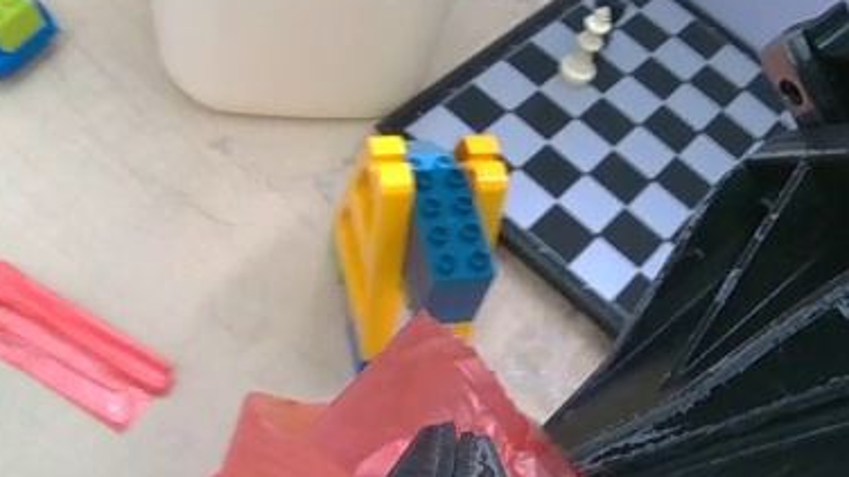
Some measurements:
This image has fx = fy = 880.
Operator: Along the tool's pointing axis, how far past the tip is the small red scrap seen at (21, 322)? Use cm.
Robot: The small red scrap seen at (21, 322): 23.5 centimetres.
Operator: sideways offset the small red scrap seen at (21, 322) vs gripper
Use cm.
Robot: Roughly 25.6 centimetres to the left for the small red scrap seen at (21, 322).
